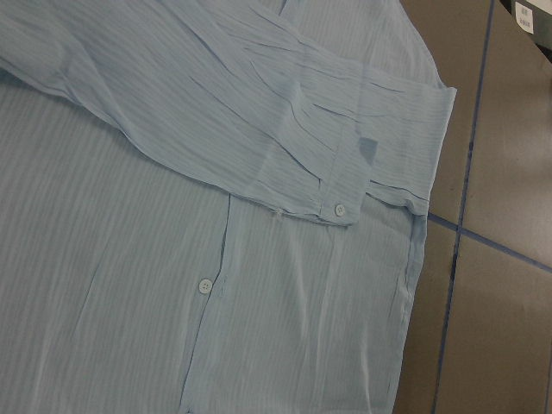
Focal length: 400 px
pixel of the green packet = No green packet in this image
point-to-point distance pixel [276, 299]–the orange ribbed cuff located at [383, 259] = No orange ribbed cuff in this image
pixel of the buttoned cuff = [340, 193]
